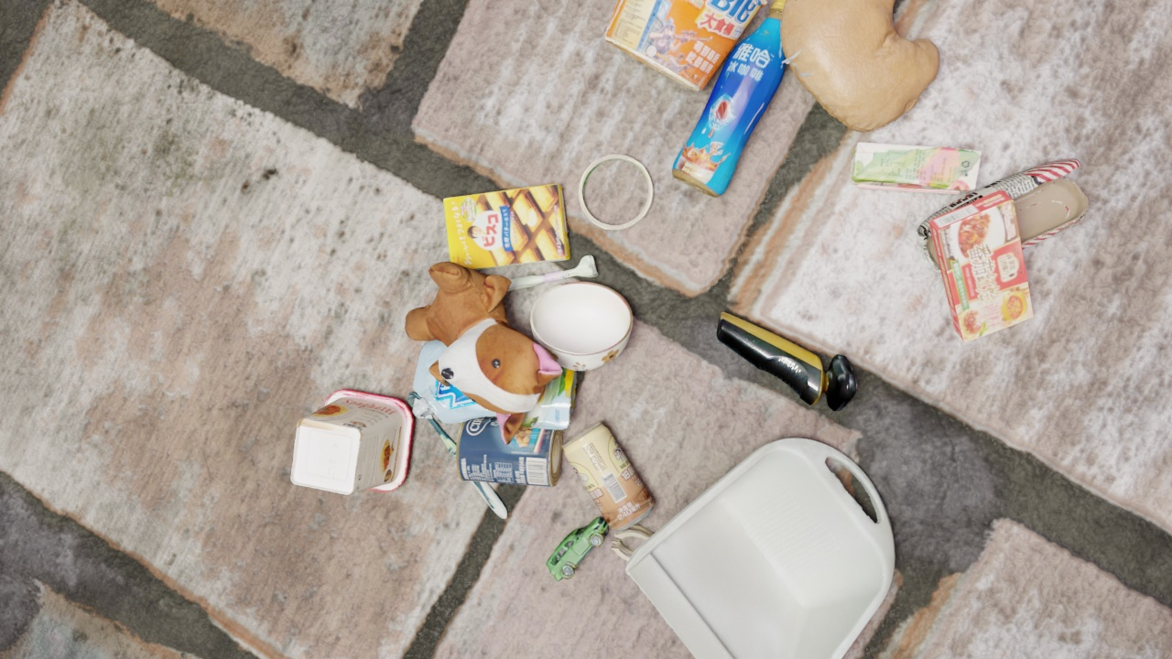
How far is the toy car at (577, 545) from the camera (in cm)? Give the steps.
Opposite edges: (604, 518), (552, 575)
Actual size ≈ 8.9 cm
Apparent size = √((604 − 552)² + (575 − 518)²) = 77 px
Focal length ≈ 840 px
Depth = focal length × actual size / apparent size = 840 × 8.9 / 77 = 97.1 cm
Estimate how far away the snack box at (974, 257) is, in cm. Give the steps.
Opposite edges: (966, 204), (1002, 329)
Actual size ≈ 13.2 cm
Apparent size = √((1002 − 966)² + (329 − 204)²) = 130 px
Depth = focal length × actual size / apparent size = 840 × 13.2 / 130 = 85.3 cm
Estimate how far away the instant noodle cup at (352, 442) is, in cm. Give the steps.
Opposite edges: (293, 443), (412, 443)
Actual size ≈ 13.7 cm
Apparent size = 412 − 293 = 119 px
Depth = focal length × actual size / apparent size = 840 × 13.7 / 119 = 96.7 cm
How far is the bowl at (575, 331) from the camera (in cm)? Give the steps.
Opposite edges: (530, 326), (633, 326)
Actual size ≈ 11.6 cm
Apparent size = 633 − 530 = 103 px
Depth = focal length × actual size / apparent size = 840 × 11.6 / 103 = 94.6 cm
